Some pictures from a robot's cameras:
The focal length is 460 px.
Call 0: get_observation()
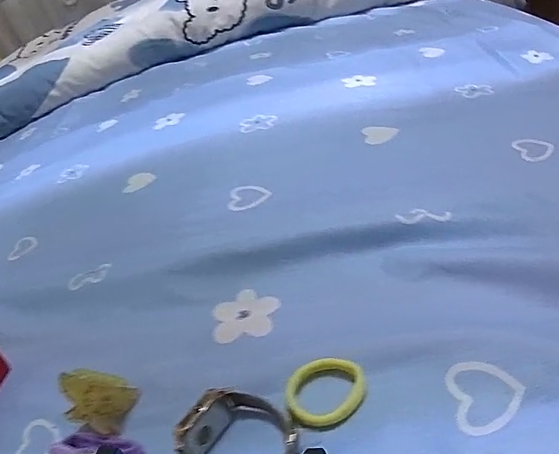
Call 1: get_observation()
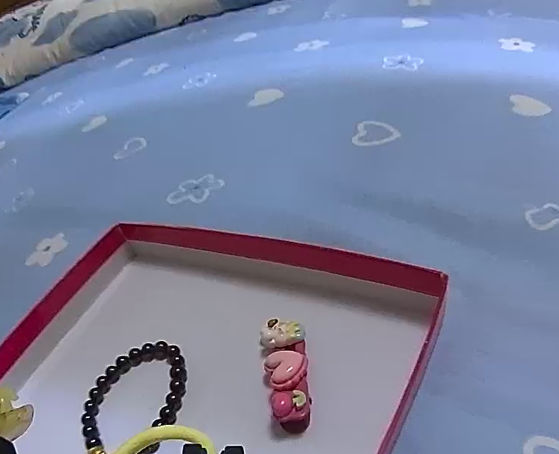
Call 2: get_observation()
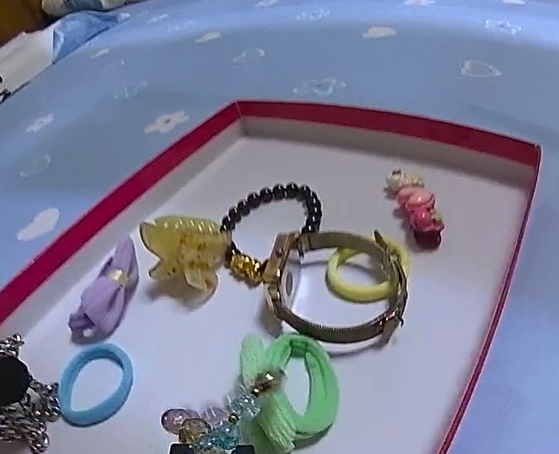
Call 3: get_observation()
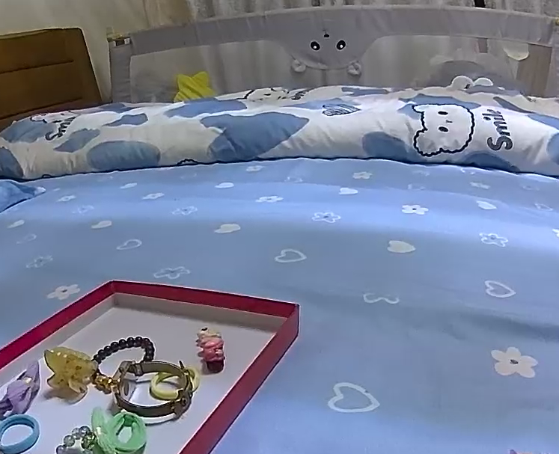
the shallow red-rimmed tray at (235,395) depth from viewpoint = 28.8 centimetres
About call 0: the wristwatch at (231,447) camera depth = 19.8 centimetres
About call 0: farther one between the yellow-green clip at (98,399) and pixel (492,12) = pixel (492,12)
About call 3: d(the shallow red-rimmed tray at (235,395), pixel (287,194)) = 56.0 centimetres
